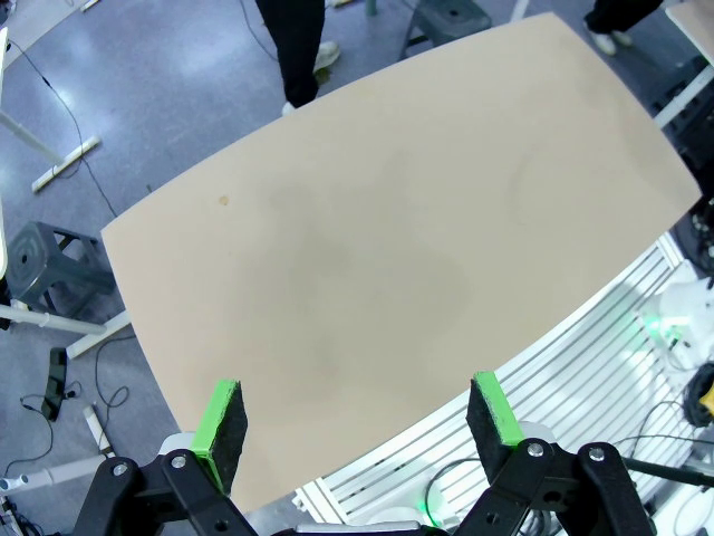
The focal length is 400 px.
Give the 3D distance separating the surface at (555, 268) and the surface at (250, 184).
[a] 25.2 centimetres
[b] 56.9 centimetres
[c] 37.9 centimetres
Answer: b
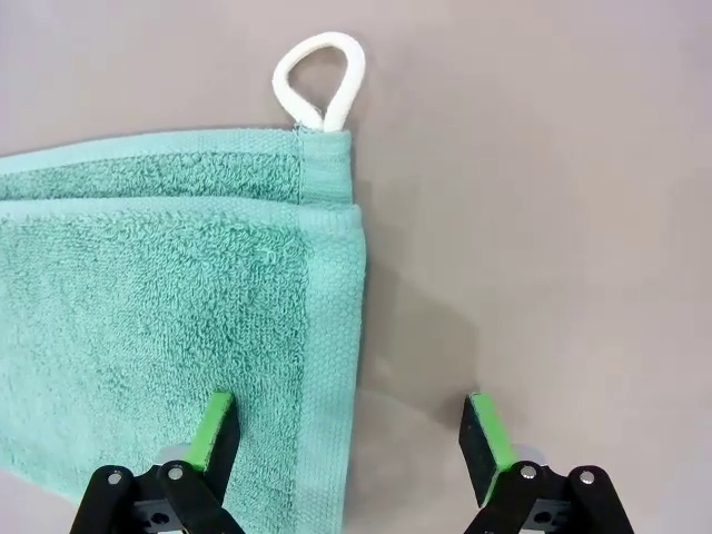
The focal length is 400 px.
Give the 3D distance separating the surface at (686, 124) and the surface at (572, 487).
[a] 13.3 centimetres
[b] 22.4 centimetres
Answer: a
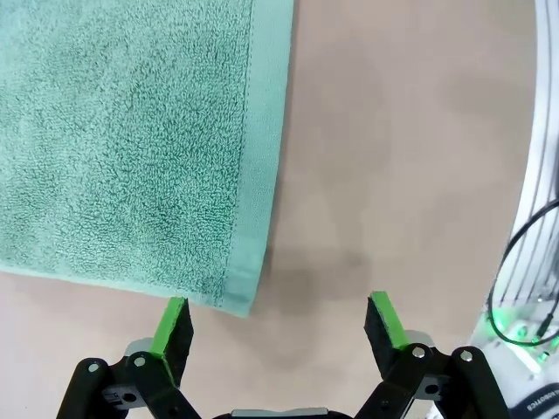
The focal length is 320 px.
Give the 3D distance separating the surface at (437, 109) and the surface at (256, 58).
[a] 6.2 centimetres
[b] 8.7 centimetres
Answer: b
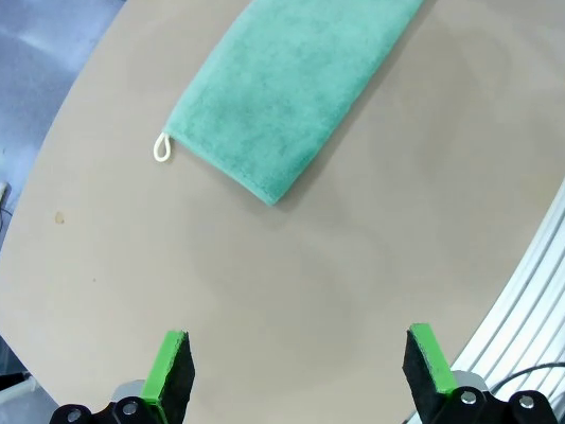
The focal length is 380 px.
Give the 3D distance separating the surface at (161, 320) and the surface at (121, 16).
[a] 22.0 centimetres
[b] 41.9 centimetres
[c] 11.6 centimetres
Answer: b
